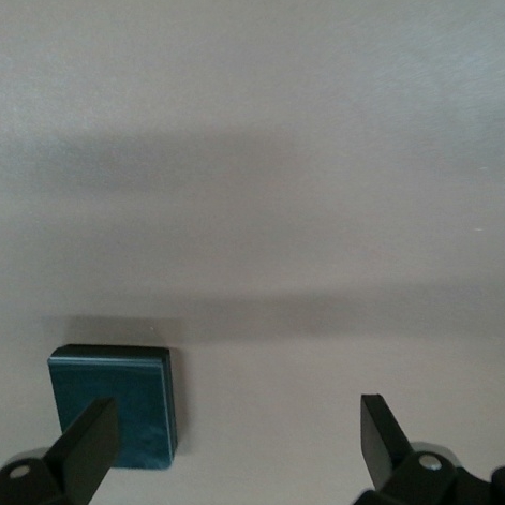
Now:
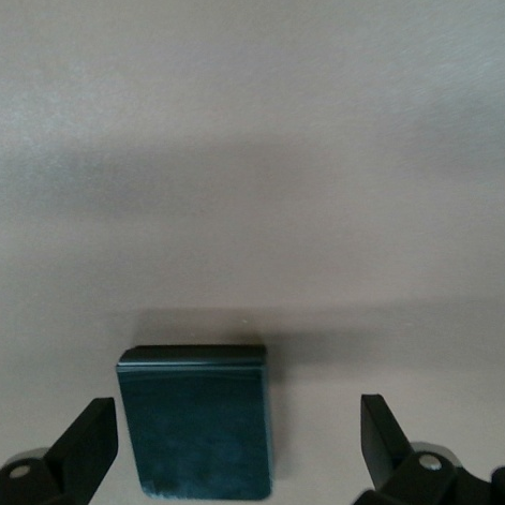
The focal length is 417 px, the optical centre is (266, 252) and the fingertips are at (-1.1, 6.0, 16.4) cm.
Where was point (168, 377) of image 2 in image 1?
[89, 370]
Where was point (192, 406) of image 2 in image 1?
[108, 393]
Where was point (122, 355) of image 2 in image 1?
[54, 351]
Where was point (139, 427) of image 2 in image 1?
[66, 408]
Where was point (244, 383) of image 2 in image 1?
[149, 376]
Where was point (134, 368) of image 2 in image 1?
[62, 361]
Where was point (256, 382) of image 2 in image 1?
[158, 375]
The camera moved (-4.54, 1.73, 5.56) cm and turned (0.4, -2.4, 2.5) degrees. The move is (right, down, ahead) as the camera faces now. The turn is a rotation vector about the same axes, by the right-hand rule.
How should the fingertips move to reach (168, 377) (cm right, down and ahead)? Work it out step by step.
In image 1: (89, 370)
Lens distortion: small
Without the rotation = (89, 370) rotated by (-0.4, 2.4, -2.5) degrees = (114, 378)
Parallax in x = 114 - 168 = -54 px
Pixels from centre = 114 - 266 = -152 px
Depth = (focal length * move right - pixels from centre * move ahead) / parallax = (417 * (-4.54) - (-152) * 5.56) / (-54) = (-1893.18 - (-845.12)) / (-54) = -1048.06 / (-54) = 19.4 cm
Right of the camera = (x - centre x) * depth / focal length = (168 - 266) * 19.4 / 417 = -4.6 cm
Down from the camera = (y - centre y) * depth / focal length = (377 - 252) * 19.4 / 417 = 5.8 cm
From the fingertips = (right, down, depth) - fingertips = (-4.6, 5.8, 19.4) - (-1.1, 6.0, 16.4) = (-3.5, -0.2, 3.0) cm
Between the fingers? no
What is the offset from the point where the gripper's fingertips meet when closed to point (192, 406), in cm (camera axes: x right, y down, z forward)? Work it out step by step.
In image 1: (108, 393)
Lens distortion: small
Without the rotation = (108, 393) rotated by (-0.4, 2.4, -2.5) degrees = (134, 400)
Parallax in x = 134 - 192 = -58 px
Pixels from centre = 134 - 266 = -132 px
Depth = (focal length * move right - pixels from centre * move ahead) / parallax = (417 * (-4.54) - (-132) * 5.56) / (-58) = (-1893.18 - (-733.92)) / (-58) = -1159.26 / (-58) = 20.0 cm
Right of the camera = (x - centre x) * depth / focal length = (192 - 266) * 20.0 / 417 = -3.5 cm
Down from the camera = (y - centre y) * depth / focal length = (406 - 252) * 20.0 / 417 = 7.4 cm
From the fingertips = (right, down, depth) - fingertips = (-3.5, 7.4, 20.0) - (-1.1, 6.0, 16.4) = (-2.4, 1.4, 3.6) cm
Between the fingers? no
